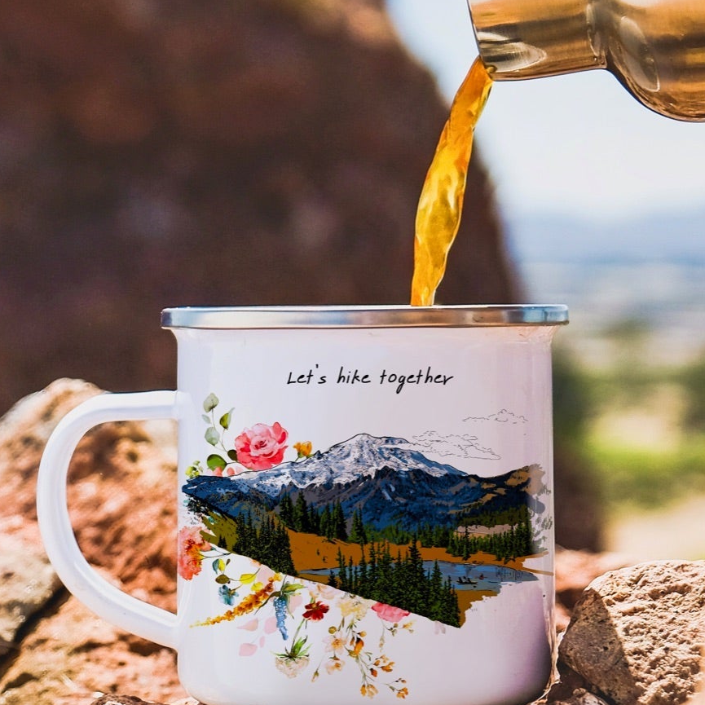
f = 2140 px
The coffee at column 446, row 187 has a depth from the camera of 0.525 m.
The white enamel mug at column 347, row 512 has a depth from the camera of 0.444 m.
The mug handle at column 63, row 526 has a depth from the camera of 0.486 m.
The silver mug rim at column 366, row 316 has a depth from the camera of 0.443 m.
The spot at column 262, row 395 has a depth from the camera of 0.450 m.
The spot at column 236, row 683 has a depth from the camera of 0.451 m.
